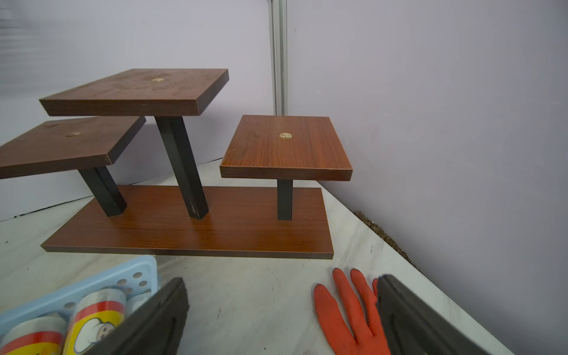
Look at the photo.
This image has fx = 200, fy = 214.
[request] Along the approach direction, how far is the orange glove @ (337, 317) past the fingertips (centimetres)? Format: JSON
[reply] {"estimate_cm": 8.1}
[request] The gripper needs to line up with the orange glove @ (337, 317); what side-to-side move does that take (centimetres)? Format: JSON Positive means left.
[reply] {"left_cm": -6.9}
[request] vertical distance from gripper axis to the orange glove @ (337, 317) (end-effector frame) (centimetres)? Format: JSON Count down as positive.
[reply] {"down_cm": 16.6}
